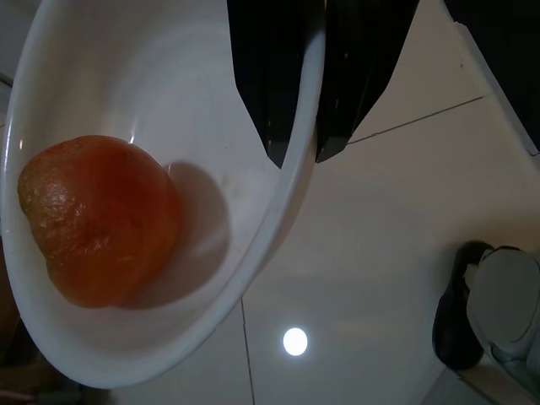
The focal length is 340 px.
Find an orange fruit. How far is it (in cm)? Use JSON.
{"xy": [99, 202], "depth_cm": 12.0}
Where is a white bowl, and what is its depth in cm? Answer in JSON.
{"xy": [136, 71], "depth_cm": 16.3}
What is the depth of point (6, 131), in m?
0.157
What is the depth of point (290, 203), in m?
0.071
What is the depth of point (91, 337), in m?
0.120
